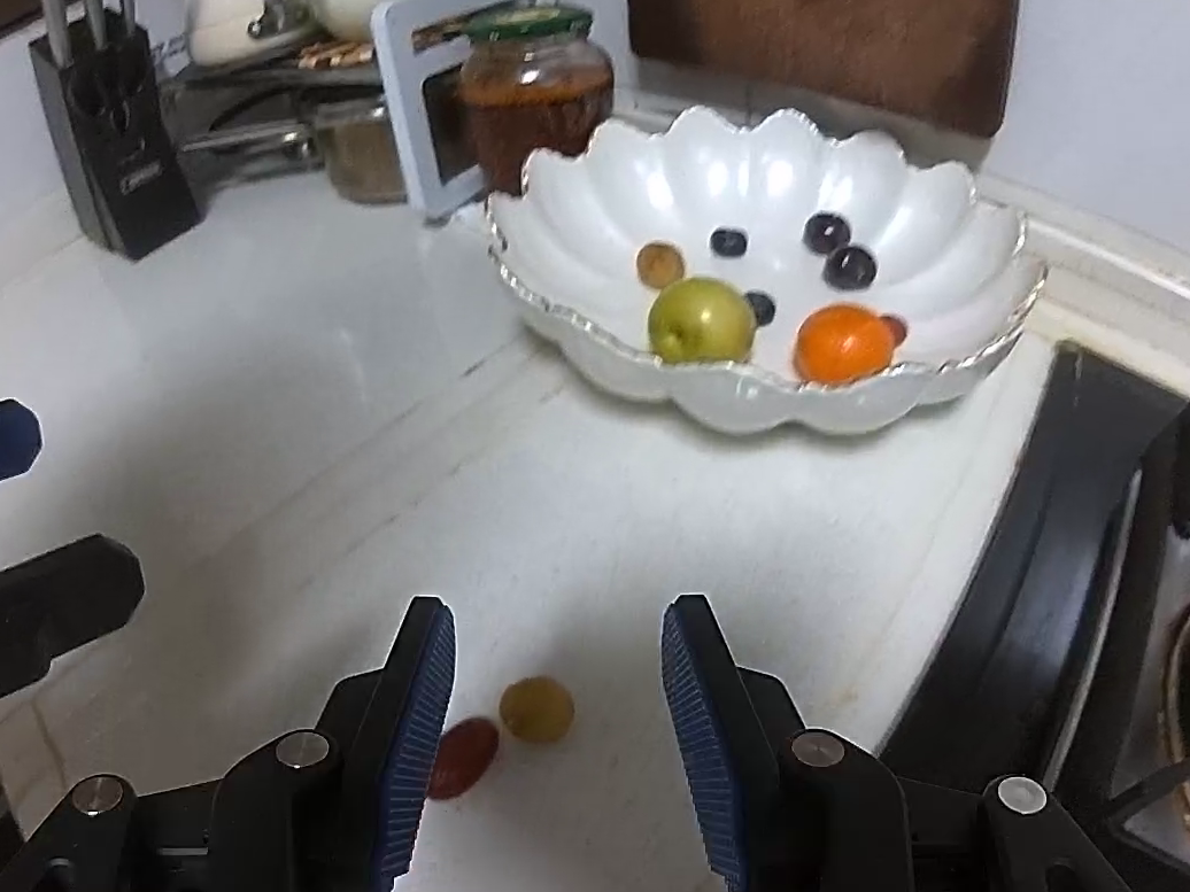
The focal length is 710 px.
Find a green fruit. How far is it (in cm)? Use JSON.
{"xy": [703, 316], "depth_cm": 29.6}
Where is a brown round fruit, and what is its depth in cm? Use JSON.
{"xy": [536, 710], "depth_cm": 21.0}
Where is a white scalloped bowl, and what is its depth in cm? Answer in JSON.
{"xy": [958, 274], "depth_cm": 34.1}
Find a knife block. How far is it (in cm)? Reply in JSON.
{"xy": [129, 192], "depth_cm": 52.3}
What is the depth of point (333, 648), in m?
0.247
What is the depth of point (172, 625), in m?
0.259
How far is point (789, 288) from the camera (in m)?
0.379
